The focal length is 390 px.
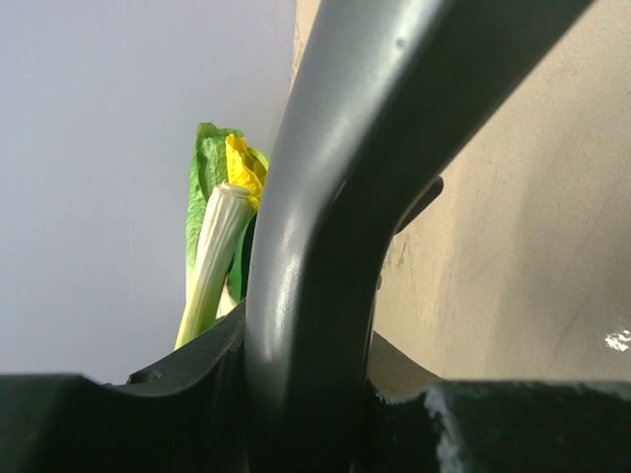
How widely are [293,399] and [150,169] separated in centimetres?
55.7

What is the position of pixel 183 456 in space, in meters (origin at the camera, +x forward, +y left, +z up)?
(0.057, 0.021, -0.033)

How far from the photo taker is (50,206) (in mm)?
521

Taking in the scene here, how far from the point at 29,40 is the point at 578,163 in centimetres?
60.2

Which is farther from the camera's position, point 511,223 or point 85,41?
point 85,41

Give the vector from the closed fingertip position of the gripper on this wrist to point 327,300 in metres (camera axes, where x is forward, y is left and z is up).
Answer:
(-0.079, -0.009, 0.013)

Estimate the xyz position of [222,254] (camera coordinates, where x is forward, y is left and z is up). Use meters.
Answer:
(0.402, 0.104, -0.016)

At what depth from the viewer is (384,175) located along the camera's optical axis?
0.200 ft

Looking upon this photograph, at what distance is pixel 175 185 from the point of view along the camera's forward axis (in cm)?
57.5

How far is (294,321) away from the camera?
0.232 feet

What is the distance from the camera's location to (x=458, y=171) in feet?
0.79

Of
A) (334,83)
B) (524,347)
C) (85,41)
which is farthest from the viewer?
(85,41)

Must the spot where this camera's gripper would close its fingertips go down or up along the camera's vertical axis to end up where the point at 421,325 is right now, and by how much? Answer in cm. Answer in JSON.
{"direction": "down", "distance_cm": 3.8}

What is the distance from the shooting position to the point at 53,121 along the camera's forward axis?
499 mm

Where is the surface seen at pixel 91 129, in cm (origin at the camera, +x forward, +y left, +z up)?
(51.7, 31.4, 15.0)

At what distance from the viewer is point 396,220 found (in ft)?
0.22

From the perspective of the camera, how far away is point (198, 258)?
408 mm

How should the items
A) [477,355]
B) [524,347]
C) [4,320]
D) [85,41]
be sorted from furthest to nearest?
[4,320]
[85,41]
[477,355]
[524,347]

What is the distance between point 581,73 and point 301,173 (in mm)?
168

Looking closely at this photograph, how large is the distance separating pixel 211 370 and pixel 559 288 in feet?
0.55

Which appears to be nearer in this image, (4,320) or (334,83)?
(334,83)

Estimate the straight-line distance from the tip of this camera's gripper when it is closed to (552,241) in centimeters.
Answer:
12.3

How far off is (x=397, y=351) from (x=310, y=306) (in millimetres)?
33

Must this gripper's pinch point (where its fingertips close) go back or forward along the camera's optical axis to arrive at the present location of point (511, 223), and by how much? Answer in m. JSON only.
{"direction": "forward", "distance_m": 0.054}

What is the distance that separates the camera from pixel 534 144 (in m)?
0.19

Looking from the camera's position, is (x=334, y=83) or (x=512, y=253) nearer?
(x=334, y=83)

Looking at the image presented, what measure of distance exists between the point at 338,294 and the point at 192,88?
56.7 centimetres
